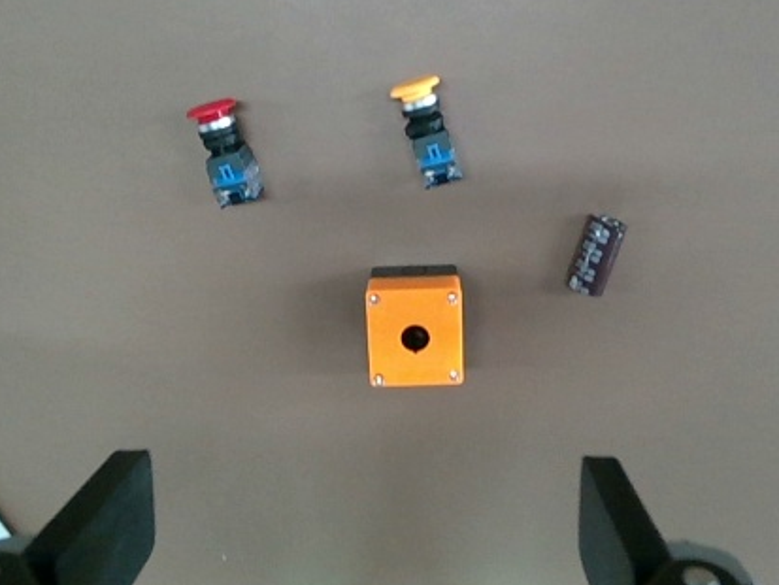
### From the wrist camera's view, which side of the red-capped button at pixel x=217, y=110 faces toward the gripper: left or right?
Right

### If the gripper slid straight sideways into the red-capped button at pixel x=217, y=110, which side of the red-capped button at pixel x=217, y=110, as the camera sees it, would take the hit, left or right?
Right

